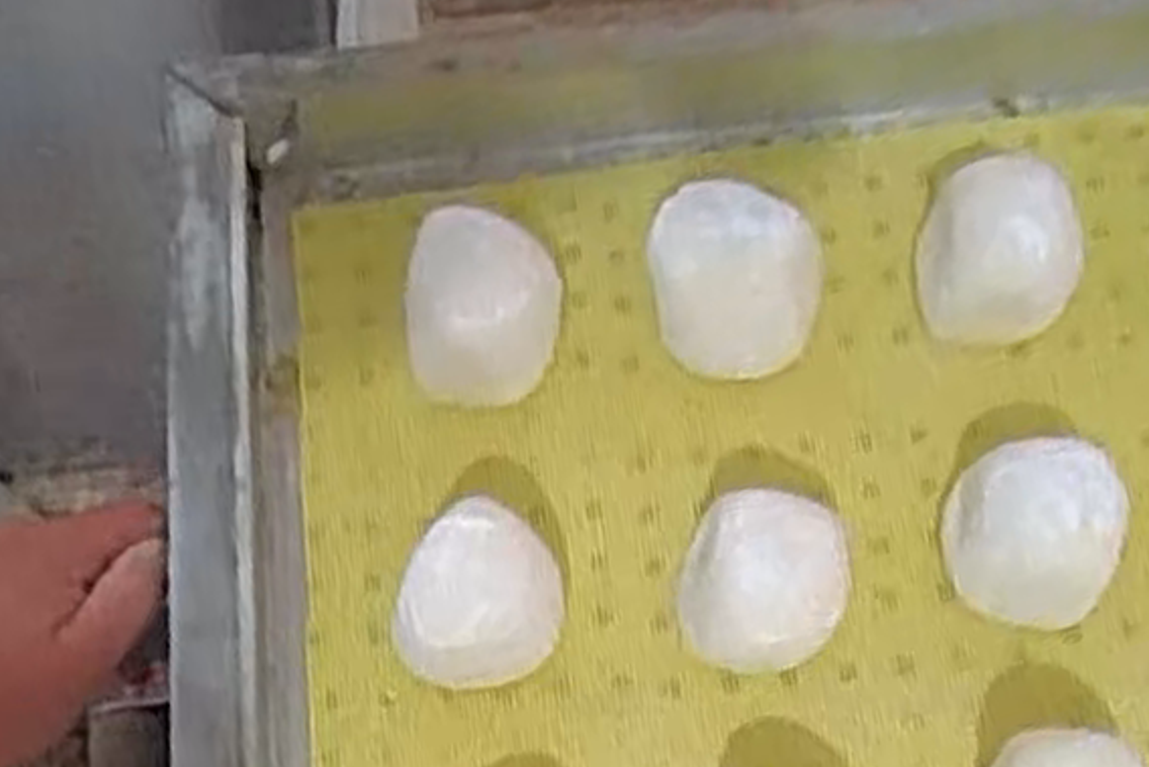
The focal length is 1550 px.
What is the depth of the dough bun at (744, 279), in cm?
55.2
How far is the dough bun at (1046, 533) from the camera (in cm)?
51.9
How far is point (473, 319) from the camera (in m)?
0.519
